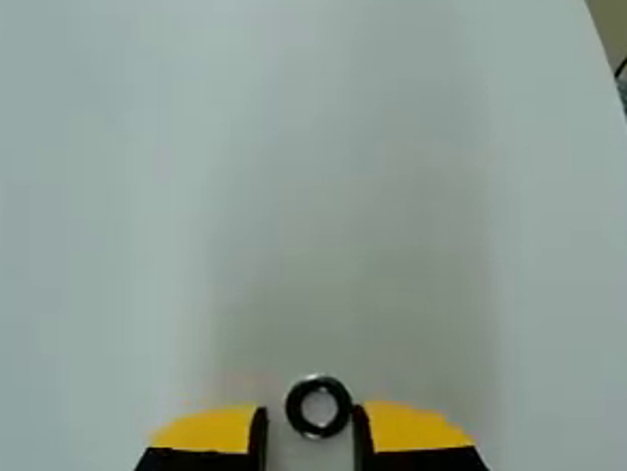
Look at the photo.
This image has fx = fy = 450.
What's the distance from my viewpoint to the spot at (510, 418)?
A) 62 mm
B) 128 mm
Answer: B) 128 mm
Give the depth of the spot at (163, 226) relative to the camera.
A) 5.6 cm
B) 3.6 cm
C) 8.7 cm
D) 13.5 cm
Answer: D) 13.5 cm
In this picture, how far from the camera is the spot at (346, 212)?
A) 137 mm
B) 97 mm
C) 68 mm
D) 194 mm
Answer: A) 137 mm
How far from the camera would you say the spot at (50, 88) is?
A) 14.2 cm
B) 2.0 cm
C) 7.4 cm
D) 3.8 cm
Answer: A) 14.2 cm
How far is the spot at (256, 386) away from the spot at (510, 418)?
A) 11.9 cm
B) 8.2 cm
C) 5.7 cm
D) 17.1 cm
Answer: B) 8.2 cm
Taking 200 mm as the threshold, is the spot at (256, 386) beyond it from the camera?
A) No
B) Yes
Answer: A) No
